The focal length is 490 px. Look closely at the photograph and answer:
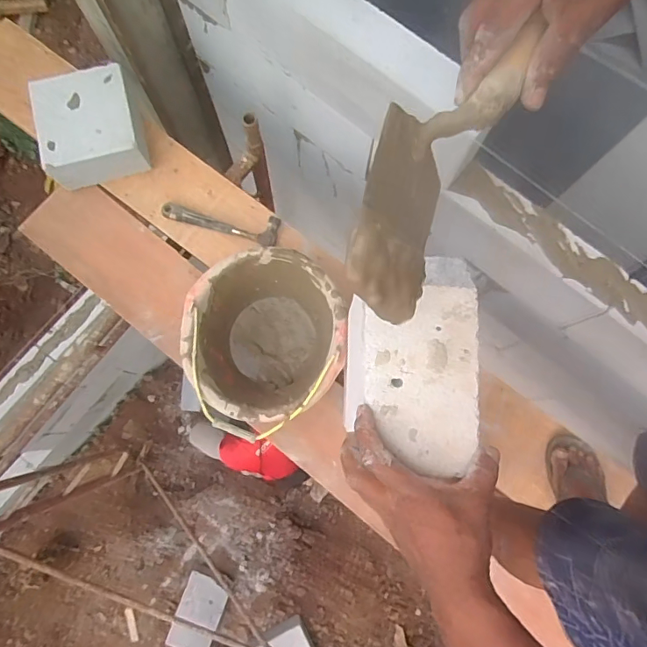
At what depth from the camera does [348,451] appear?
0.43 m

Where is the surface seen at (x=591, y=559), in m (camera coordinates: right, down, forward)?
(0.282, 0.249, 0.515)

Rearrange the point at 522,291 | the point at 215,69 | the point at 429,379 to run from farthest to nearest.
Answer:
the point at 215,69 > the point at 522,291 > the point at 429,379

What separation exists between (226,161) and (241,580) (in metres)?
2.13

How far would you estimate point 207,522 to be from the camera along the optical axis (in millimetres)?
2652

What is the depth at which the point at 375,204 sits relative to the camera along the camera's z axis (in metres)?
0.32

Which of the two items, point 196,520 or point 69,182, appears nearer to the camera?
point 69,182

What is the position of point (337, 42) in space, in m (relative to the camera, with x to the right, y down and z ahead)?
(0.026, -0.545, 0.950)

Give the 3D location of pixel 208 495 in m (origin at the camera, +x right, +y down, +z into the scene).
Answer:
(-0.628, 0.938, 2.667)

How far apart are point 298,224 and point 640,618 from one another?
1518 millimetres

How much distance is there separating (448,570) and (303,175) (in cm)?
138.4

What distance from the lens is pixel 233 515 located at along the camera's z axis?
267.1 centimetres

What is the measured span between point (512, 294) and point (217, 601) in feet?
7.44

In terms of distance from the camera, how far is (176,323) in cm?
106.2

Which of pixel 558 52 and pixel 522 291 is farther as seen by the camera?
pixel 522 291

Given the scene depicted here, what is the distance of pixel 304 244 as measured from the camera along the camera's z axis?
113.2 centimetres

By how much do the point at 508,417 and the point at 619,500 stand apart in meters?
0.26

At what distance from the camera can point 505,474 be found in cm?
102.3

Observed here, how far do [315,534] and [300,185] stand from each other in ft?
6.46

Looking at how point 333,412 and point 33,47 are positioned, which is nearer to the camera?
point 333,412

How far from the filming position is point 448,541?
1.189ft

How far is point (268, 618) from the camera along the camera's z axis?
2.55 metres

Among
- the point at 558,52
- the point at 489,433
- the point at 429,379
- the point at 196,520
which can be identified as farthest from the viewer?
the point at 196,520
